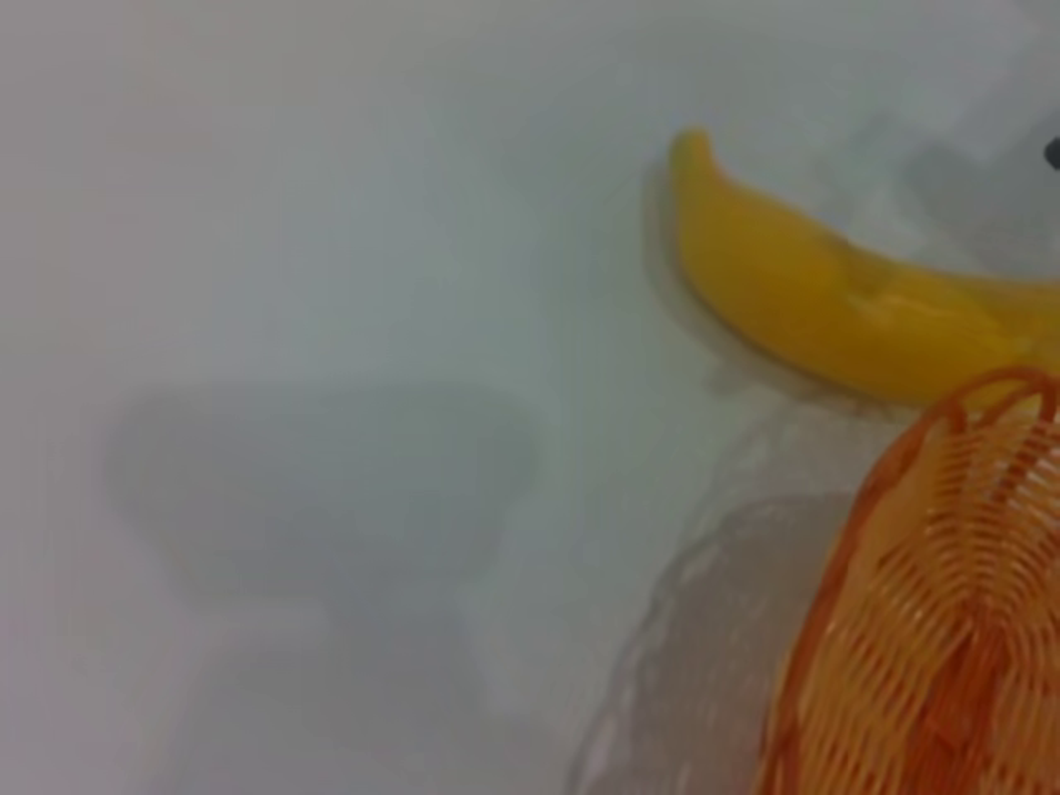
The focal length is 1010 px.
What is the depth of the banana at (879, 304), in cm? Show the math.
Actual size: about 11.4 cm
Edge pixels: (676, 219), (1019, 363)
Apparent size = sqrt((1019 - 676)^2 + (363 - 219)^2) = 372 px
Depth = focal length * actual size / apparent size = 1010 * 11.4 / 372 = 31.0 cm
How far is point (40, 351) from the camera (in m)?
0.28
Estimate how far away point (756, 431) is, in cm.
32.3
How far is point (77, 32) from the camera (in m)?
0.35
